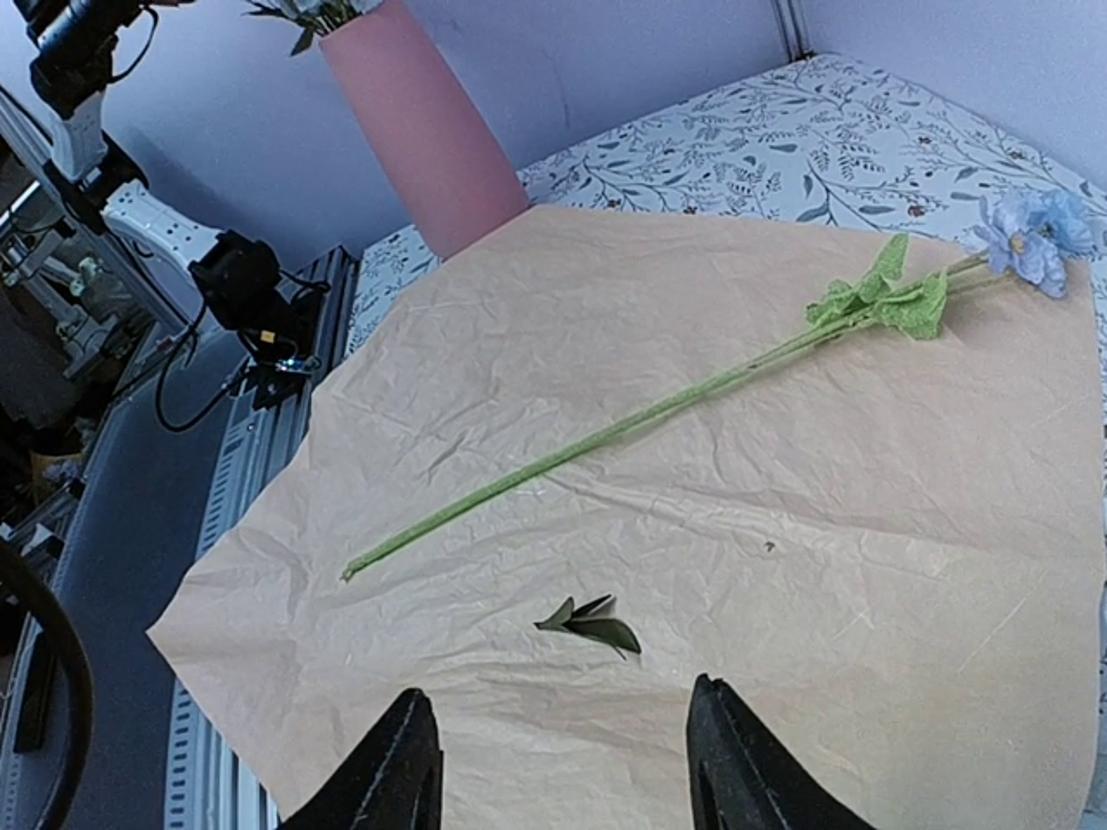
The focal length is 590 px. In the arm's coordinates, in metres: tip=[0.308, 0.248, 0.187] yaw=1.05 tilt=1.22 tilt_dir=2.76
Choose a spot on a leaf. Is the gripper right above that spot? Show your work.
Leaf: pixel (613, 632)
Spot straight below the gripper: (712, 789)
Gap right in the image ≈ -0.040 m
Gap up in the image ≈ 0.084 m
Image right, in the arm's axes = (cos(yaw), sin(yaw)) = (cos(1.05), sin(1.05)) = (0.498, 0.867)
Image up, in the arm's axes = (-sin(yaw), cos(yaw)) = (-0.867, 0.498)
Move = gap right × image right + gap up × image up = -0.040 × (0.498, 0.867) + 0.084 × (-0.867, 0.498) = (-0.093, 0.007) m
Goal = tip + move = (0.308, 0.248) + (-0.093, 0.007) = (0.215, 0.255) m
Length of the move = √((-0.093)² + 0.007²) = 0.093 m
Lined up (within 0.02 m)? 0.093 ≥ 0.02, so no
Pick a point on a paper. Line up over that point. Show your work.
Paper: pixel (858, 540)
Spot straight below the gripper: (712, 789)
Gap right in the image ≈ 0.089 m
Gap up in the image ≈ 0.104 m
Image right, in the arm's axes = (cos(yaw), sin(yaw)) = (cos(1.05), sin(1.05)) = (0.498, 0.867)
Image up, in the arm's axes = (-sin(yaw), cos(yaw)) = (-0.867, 0.498)
Move = gap right × image right + gap up × image up = 0.089 × (0.498, 0.867) + 0.104 × (-0.867, 0.498) = (-0.046, 0.129) m
Goal = tip + move = (0.308, 0.248) + (-0.046, 0.129) = (0.262, 0.377) m
Length of the move = √((-0.046)² + 0.129²) = 0.137 m
Already lined up (within 0.02 m)? 0.137 ≥ 0.02, so no
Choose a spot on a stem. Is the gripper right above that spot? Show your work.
Stem: pixel (820, 336)
Spot straight below the gripper: (712, 789)
Gap right in the image ≈ 0.110 m
Gap up in the image ≈ 0.237 m
Image right, in the arm's axes = (cos(yaw), sin(yaw)) = (cos(1.05), sin(1.05)) = (0.498, 0.867)
Image up, in the arm's axes = (-sin(yaw), cos(yaw)) = (-0.867, 0.498)
Move = gap right × image right + gap up × image up = 0.110 × (0.498, 0.867) + 0.237 × (-0.867, 0.498) = (-0.151, 0.213) m
Goal = tip + move = (0.308, 0.248) + (-0.151, 0.213) = (0.157, 0.461) m
Length of the move = √((-0.151)² + 0.213²) = 0.261 m
Lined up (within 0.02 m)? 0.261 ≥ 0.02, so no
